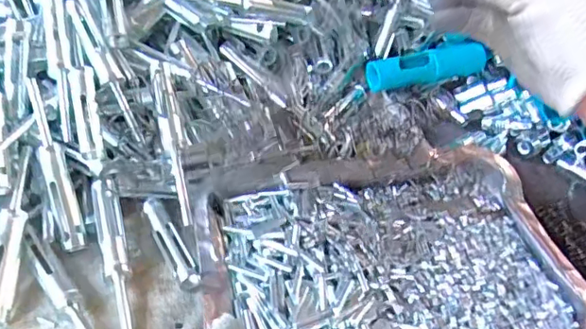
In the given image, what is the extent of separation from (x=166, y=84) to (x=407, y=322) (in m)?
0.249

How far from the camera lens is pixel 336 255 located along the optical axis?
0.367 metres

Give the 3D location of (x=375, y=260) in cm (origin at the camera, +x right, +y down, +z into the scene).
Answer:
(5.7, 6.6, 37.4)

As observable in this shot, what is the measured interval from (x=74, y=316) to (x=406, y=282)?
0.216m

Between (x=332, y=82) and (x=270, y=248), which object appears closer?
(x=270, y=248)

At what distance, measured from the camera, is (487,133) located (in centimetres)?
52.1

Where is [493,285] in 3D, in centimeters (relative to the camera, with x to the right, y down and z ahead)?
(13.8, 8.4, 37.3)

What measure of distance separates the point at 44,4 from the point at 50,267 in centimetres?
21.8

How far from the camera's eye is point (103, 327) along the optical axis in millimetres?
341

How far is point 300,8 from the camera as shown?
0.530 m

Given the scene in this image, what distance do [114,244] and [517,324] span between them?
27.1 cm

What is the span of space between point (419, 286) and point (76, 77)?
0.298 m

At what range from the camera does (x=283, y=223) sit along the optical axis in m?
0.378

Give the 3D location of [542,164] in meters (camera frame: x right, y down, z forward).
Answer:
(0.233, 0.000, 0.505)

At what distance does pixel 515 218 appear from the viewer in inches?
16.35

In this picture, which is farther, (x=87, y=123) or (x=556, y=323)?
(x=87, y=123)

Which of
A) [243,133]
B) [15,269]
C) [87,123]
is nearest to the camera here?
[15,269]

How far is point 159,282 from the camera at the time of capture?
0.370m

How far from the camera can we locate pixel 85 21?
0.433 metres

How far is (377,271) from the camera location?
0.368 meters

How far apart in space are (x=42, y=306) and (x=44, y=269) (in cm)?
2.3

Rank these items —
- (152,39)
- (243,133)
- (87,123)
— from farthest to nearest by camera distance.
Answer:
(152,39) > (243,133) > (87,123)

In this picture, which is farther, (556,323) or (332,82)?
(332,82)
